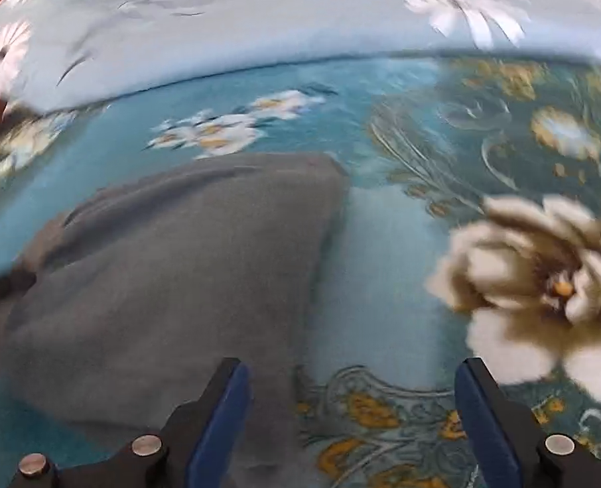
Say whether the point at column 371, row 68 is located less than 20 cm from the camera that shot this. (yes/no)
no

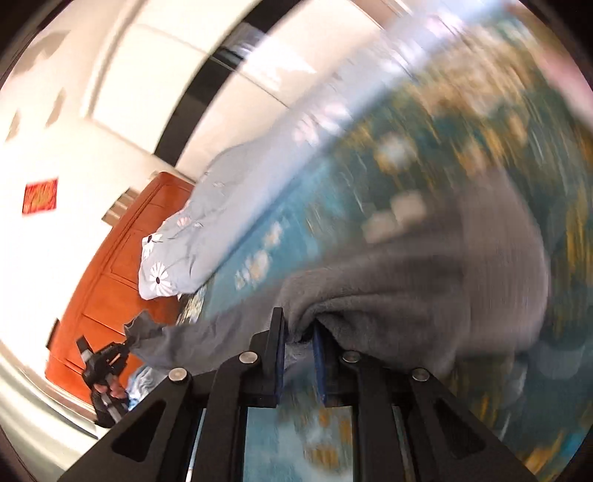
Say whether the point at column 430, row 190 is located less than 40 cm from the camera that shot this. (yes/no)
yes

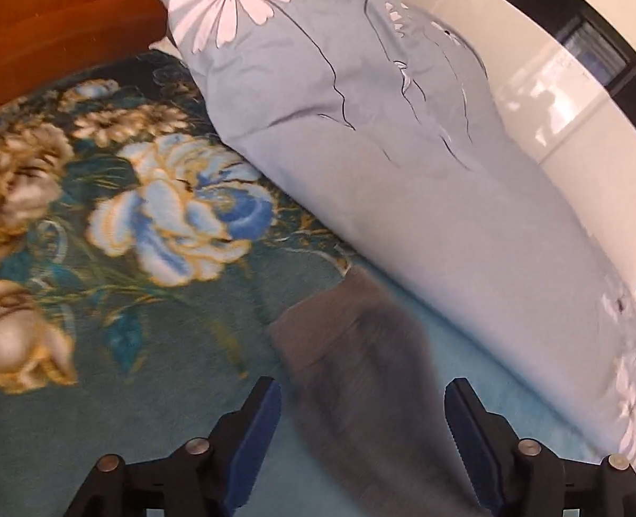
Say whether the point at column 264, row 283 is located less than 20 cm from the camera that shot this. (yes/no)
no

